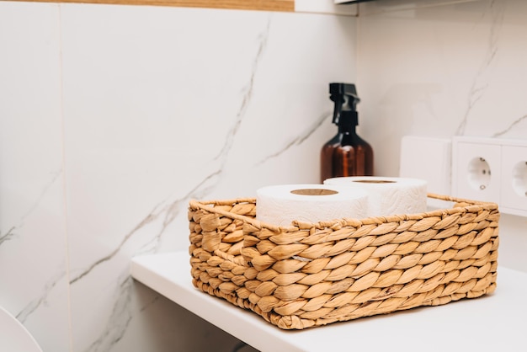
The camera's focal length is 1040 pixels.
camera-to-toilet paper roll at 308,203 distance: 1.1 m.
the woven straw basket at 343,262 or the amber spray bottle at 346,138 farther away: The amber spray bottle.
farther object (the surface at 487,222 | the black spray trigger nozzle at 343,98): The black spray trigger nozzle at 343,98.
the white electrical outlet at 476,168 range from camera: 1.3 m.
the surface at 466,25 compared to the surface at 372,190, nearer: The surface at 372,190.
